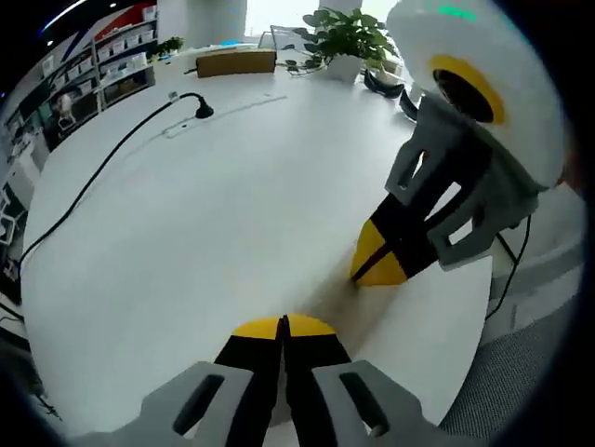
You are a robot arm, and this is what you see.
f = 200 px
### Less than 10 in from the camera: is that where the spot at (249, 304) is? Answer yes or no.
yes

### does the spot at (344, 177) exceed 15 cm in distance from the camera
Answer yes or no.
yes

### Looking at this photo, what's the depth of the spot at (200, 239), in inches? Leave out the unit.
7.0

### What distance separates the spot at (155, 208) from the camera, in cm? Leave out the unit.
19.0

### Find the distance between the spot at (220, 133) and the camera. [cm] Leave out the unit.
28.3

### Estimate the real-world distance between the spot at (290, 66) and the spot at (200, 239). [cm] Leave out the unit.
68.6

